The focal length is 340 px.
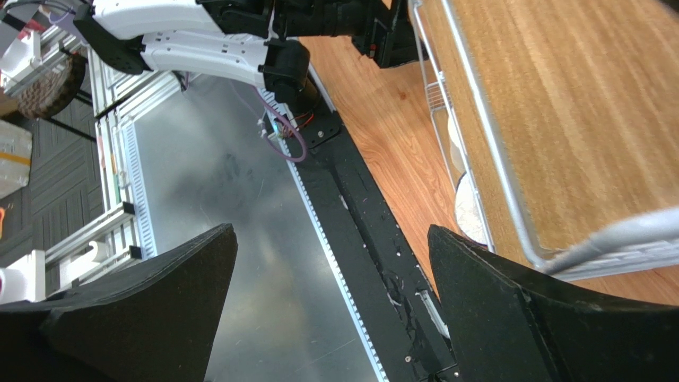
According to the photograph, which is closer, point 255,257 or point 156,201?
point 255,257

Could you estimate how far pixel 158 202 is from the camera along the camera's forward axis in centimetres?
75.9

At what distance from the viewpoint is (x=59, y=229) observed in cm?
226.2

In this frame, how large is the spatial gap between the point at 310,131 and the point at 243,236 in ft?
0.779

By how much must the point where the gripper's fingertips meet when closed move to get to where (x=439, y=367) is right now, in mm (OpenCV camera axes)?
(144, 227, 318)

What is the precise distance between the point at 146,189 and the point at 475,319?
0.839m

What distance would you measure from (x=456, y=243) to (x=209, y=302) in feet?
0.276

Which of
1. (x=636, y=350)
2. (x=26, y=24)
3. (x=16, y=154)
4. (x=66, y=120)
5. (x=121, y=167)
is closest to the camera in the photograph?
(x=636, y=350)

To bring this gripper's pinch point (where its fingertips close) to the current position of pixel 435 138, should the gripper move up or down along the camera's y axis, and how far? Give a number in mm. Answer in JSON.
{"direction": "up", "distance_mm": 103}

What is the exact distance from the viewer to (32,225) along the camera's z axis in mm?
2394

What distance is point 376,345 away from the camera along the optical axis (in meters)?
0.505

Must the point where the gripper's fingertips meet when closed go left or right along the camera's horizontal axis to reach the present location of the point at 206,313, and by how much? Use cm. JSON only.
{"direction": "left", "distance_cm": 4.1}

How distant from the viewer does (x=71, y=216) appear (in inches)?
88.66

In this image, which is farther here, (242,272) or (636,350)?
(242,272)

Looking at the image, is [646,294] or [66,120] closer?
[646,294]

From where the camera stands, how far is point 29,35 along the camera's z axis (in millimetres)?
1143

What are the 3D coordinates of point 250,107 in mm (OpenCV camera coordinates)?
(-182, -177, 737)

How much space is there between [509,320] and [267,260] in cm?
57.0

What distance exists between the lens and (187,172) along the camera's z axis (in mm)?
753

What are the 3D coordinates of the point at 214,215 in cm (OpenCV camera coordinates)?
(-24.5, 5.2, 69.1)

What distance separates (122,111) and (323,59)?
58.7 cm

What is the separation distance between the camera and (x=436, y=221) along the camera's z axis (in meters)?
0.527

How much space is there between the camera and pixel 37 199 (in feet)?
8.117

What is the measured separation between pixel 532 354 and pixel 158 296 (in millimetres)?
85

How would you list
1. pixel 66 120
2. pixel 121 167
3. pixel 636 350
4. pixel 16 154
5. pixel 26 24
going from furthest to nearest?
pixel 16 154
pixel 66 120
pixel 121 167
pixel 26 24
pixel 636 350

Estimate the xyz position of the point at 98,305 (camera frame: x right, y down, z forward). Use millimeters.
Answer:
(-43, 21, 62)

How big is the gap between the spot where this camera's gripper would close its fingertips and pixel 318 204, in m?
0.459
